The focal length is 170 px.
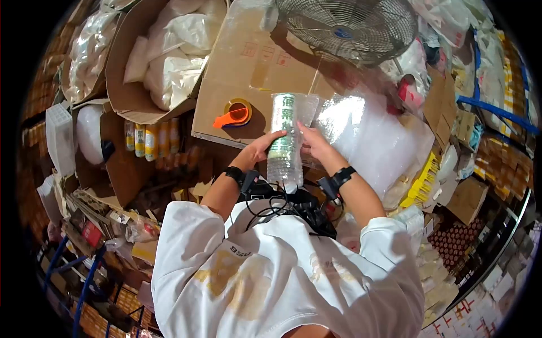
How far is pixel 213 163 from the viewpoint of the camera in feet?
4.347

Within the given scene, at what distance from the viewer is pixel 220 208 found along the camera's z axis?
40.0 centimetres

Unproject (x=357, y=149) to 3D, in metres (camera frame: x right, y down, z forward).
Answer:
(0.315, -0.106, 0.686)

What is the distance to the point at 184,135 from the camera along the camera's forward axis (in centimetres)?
100.8

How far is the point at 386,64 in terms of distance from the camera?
60.8 centimetres

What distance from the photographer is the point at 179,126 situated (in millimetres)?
927

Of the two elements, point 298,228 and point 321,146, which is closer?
point 298,228

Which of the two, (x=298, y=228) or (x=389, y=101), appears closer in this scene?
(x=298, y=228)

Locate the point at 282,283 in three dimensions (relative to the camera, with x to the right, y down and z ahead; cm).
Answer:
(-0.1, 17.1, 23.4)

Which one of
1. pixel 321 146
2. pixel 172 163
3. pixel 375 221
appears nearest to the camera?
pixel 375 221

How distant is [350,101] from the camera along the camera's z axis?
0.630 meters

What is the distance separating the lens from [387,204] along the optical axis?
0.908 meters

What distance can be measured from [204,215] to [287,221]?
0.208 meters

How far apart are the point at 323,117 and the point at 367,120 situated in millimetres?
192

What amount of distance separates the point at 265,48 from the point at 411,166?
2.963ft

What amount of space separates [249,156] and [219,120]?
0.238 m

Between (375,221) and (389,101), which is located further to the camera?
(389,101)

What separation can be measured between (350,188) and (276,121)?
12.33 inches

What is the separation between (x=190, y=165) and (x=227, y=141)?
0.887m

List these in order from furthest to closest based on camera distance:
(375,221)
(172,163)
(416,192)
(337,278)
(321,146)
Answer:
(172,163), (416,192), (321,146), (375,221), (337,278)

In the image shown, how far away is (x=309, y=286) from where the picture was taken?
230mm

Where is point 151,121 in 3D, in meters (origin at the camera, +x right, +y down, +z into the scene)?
(-0.634, -0.253, 0.636)

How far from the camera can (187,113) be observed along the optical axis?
0.941m
